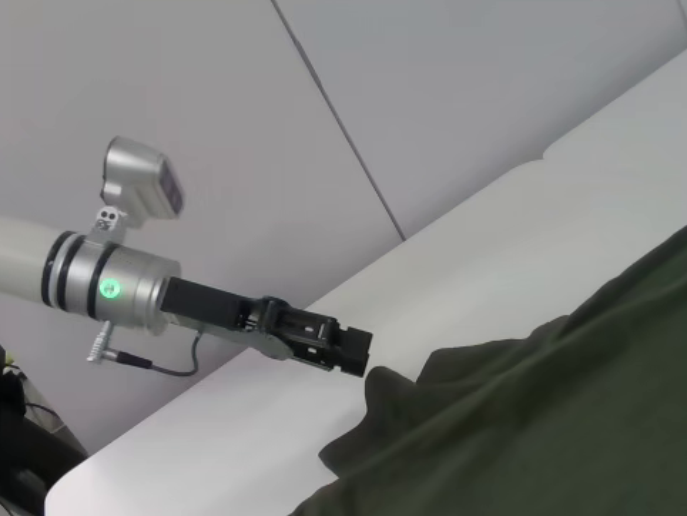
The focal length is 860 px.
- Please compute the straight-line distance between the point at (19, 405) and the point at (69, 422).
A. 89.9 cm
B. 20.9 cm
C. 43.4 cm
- A. 89.9 cm
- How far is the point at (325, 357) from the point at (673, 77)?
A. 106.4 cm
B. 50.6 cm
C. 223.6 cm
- B. 50.6 cm
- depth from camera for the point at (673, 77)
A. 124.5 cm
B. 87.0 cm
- B. 87.0 cm
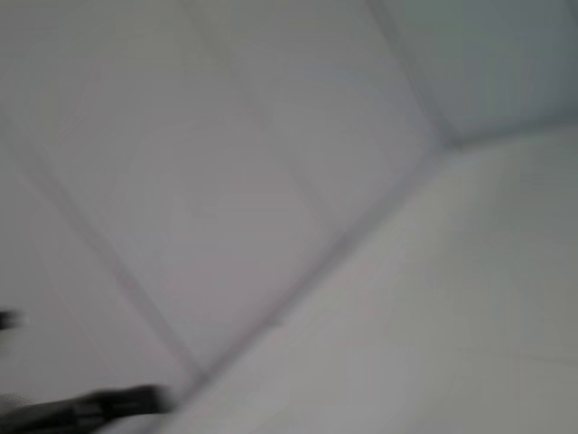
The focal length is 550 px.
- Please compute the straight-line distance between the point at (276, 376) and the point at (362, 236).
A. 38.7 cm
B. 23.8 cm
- A. 38.7 cm
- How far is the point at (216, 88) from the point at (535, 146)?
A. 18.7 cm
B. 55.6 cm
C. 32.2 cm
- B. 55.6 cm
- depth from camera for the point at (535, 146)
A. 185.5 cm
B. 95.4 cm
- B. 95.4 cm
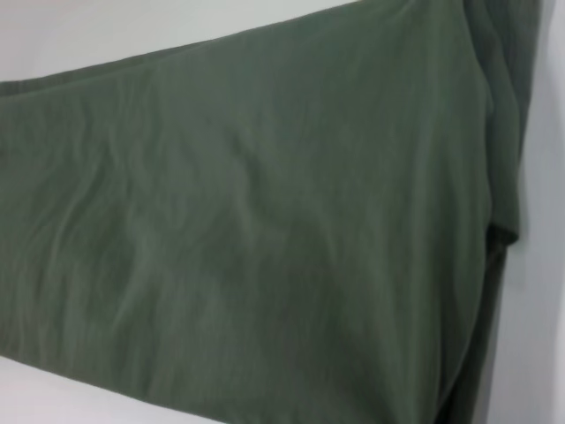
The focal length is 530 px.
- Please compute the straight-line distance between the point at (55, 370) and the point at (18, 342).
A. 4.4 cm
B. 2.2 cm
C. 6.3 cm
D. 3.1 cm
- A. 4.4 cm
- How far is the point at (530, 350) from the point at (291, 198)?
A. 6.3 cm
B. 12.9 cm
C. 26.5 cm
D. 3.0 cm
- B. 12.9 cm
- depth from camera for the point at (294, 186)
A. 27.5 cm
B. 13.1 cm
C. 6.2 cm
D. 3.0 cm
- A. 27.5 cm
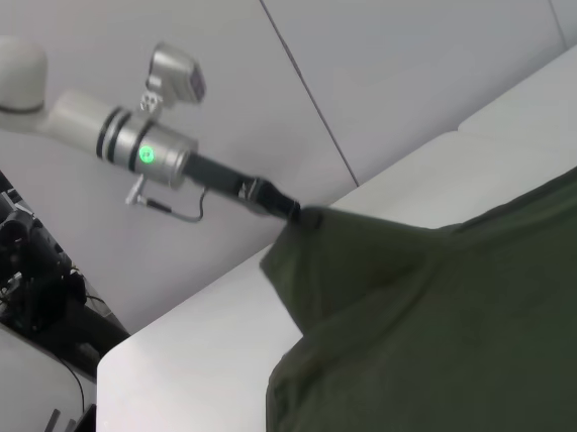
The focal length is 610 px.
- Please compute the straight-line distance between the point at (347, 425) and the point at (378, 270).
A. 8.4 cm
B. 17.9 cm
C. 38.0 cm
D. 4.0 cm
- B. 17.9 cm
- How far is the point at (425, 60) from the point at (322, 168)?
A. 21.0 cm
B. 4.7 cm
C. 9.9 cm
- A. 21.0 cm
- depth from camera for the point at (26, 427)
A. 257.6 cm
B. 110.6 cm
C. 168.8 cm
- C. 168.8 cm
